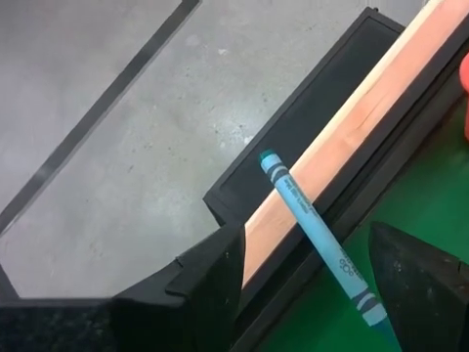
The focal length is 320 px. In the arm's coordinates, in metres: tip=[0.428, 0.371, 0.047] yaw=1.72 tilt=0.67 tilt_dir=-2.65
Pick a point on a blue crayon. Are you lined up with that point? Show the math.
Blue crayon: at (316, 235)
Spot straight below the gripper: (316, 238)
Gap right in the picture ≈ 0.000 m
Gap up in the picture ≈ 0.001 m
Picture right, in the arm's axes = (cos(yaw), sin(yaw)) = (cos(1.72), sin(1.72)) = (-0.149, 0.989)
Picture up, in the arm's axes = (-sin(yaw), cos(yaw)) = (-0.989, -0.149)
Move = gap right * picture right + gap up * picture up = 0.000 * (-0.149, 0.989) + 0.001 * (-0.989, -0.149) = (-0.001, 0.000) m
Goal = tip + move = (0.428, 0.371) + (-0.001, 0.000) = (0.427, 0.371) m
Distance to move = sqrt((-0.001)^2 + 0.000^2) = 0.001 m
Lined up (within 0.02 m)? 0.001 < 0.02, so yes
